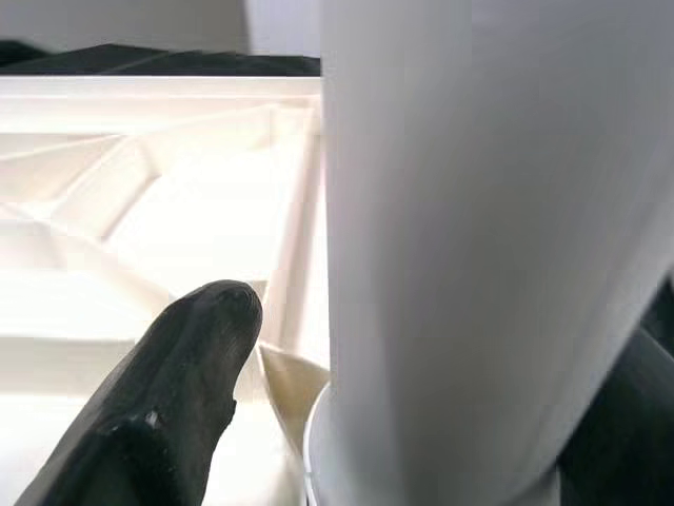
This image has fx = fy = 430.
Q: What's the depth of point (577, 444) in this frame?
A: 63 mm
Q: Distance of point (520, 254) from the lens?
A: 51 mm
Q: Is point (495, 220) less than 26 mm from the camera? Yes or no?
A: No
